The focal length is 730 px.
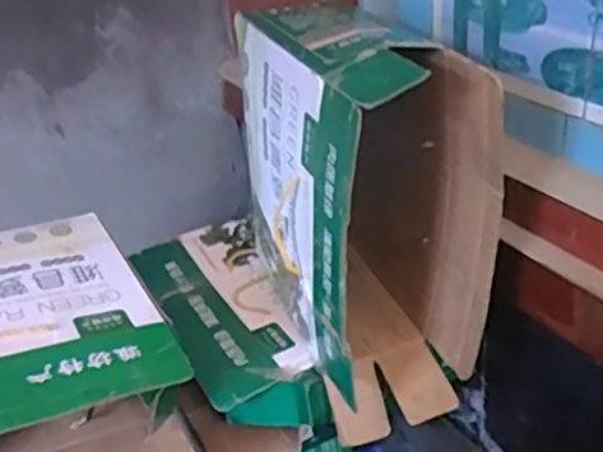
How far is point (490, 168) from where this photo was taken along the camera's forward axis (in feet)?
2.24

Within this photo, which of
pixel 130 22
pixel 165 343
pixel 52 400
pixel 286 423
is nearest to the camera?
pixel 52 400

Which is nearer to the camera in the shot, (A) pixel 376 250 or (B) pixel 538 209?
(B) pixel 538 209

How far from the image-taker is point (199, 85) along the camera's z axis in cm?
137.3

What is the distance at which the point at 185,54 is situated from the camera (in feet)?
4.16

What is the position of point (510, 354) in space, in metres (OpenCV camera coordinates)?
(0.264, 0.163, 0.935)

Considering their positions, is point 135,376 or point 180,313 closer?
point 135,376

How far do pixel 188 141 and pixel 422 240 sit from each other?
66.9cm

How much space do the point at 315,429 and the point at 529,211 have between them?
35.4 cm

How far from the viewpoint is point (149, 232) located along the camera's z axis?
1.47 metres

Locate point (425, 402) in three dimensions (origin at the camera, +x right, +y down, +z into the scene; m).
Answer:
(0.138, 0.198, 0.821)

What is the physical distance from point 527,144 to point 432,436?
0.45 meters

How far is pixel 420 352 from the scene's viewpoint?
2.775 feet

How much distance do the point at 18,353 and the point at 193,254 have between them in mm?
400

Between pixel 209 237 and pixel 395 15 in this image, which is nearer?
pixel 395 15

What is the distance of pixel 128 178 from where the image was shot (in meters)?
1.38

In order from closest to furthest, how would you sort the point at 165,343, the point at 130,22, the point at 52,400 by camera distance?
the point at 52,400
the point at 165,343
the point at 130,22

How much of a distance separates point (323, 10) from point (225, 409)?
46.8 cm

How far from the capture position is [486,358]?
0.96 meters

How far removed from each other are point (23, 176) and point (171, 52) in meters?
0.36

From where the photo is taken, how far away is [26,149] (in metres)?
1.26

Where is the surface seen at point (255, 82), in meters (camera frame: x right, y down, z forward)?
(-0.053, -0.165, 0.829)

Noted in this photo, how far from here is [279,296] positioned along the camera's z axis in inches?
37.37
